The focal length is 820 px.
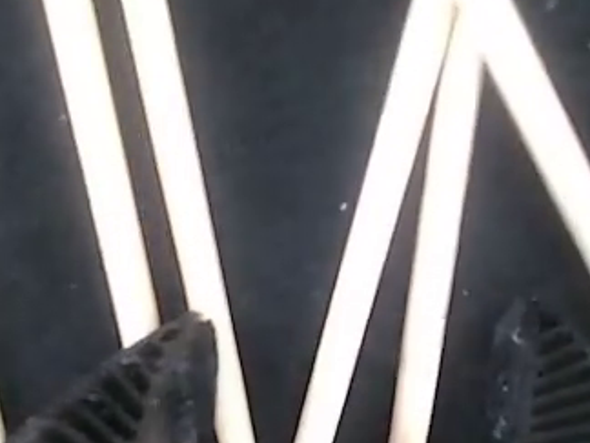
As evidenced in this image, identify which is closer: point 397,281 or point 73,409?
point 73,409

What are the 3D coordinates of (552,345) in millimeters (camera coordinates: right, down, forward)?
(34, 16, 110)

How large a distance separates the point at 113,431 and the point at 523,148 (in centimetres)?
6.8

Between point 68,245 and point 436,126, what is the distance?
0.06 m

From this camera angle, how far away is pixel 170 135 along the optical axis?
0.12 m

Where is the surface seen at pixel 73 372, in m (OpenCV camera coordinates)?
(-0.034, 0.024, 0.128)

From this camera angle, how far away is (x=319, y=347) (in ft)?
0.42

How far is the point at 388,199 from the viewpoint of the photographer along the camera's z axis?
120 mm

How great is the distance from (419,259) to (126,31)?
0.176 ft

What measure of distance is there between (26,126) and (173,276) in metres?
0.03

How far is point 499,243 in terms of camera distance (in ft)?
0.41

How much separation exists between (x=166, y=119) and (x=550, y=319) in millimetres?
61

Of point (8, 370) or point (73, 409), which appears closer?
point (73, 409)

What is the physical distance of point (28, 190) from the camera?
4.58 inches

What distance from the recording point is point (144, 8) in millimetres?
109

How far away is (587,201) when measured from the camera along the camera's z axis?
121 mm

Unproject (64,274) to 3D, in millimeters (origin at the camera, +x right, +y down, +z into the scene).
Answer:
(-34, 8, 121)

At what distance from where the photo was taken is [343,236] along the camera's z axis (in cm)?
12.2

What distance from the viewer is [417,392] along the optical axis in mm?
132

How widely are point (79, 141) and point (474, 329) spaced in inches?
2.60
